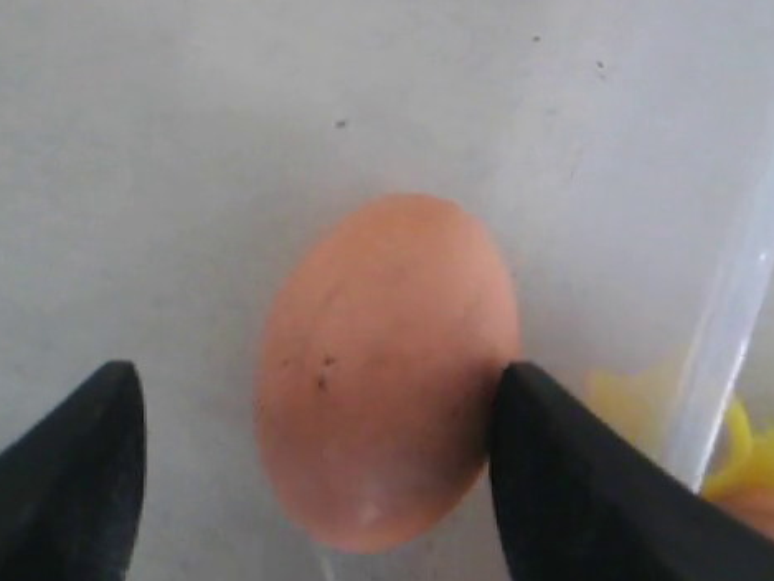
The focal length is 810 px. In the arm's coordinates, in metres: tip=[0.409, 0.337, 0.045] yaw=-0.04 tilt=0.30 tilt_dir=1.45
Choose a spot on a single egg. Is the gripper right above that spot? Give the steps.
Single egg: at (383, 370)
Going straight down, the gripper lands at: (325, 421)
Offset right in the image ~ 0.008 m
Offset up in the image ~ 0.008 m
Image right, in the arm's axes = (cos(yaw), sin(yaw)) = (cos(-0.04), sin(-0.04)) = (0.999, -0.040)
Image up, in the arm's axes = (-sin(yaw), cos(yaw)) = (0.040, 0.999)
Move = offset right * image right + offset up * image up = 0.008 * (0.999, -0.040) + 0.008 * (0.040, 0.999) = (0.008, 0.008) m
New position = tip + move = (0.409, 0.337) + (0.008, 0.008) = (0.417, 0.345) m
Distance to move = sqrt(0.008**2 + 0.008**2) = 0.011 m
Lined up (within 0.02 m)? 0.011 < 0.02, so yes
